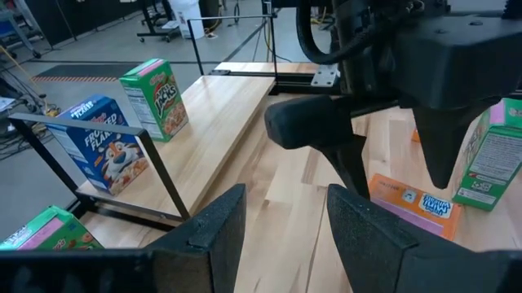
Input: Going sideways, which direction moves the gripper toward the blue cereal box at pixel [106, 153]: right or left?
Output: left
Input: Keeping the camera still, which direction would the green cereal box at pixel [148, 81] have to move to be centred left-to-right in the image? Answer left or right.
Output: right
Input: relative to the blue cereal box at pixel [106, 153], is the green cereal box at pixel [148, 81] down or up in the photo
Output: up
